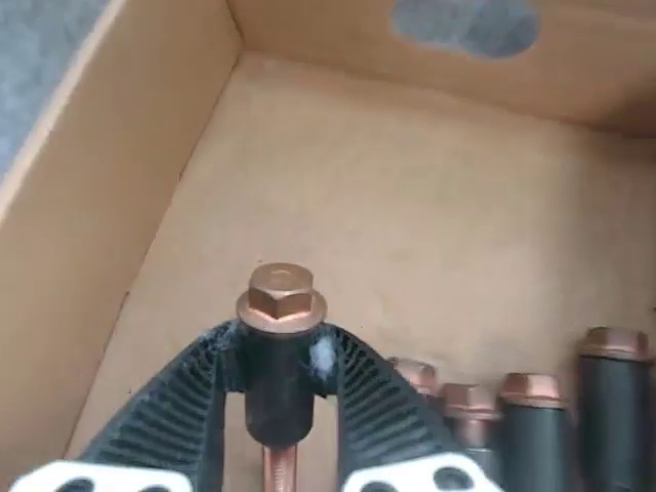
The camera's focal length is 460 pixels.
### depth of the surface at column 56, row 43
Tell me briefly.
Depth: 234 mm.

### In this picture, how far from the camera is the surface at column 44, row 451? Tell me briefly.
Estimated at 152 mm.

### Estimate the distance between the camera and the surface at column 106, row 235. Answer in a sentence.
I'd estimate 157 mm.

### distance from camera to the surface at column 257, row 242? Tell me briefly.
184 mm.

